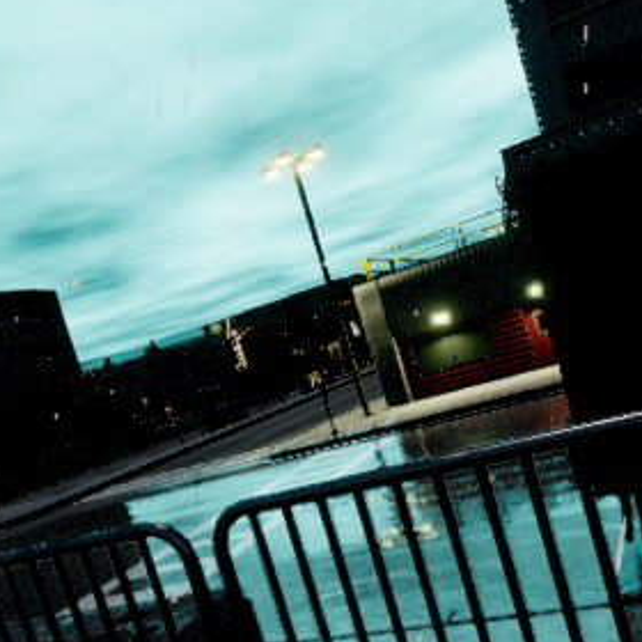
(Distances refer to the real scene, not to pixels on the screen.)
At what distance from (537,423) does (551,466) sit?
15.7ft

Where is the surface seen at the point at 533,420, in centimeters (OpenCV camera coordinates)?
(512, 255, 1757)

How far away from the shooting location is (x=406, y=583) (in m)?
8.57

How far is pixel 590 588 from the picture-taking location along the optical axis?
6.93 meters

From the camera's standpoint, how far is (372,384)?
53565 millimetres

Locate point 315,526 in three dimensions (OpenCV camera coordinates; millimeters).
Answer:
(-99, 3877, 13104)

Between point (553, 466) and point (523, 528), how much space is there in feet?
10.6

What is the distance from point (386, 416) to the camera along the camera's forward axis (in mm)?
25987

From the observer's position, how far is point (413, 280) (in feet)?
91.8

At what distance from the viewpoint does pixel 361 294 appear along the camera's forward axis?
93.7 feet

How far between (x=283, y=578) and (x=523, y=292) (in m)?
18.6

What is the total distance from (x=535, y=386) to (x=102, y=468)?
3404 cm

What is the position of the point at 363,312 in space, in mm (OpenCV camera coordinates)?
(1637, -25, 28574)

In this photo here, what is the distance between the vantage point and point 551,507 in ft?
32.8

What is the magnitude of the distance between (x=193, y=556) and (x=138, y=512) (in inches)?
856

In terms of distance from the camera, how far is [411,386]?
28222 mm

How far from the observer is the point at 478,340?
27.3m
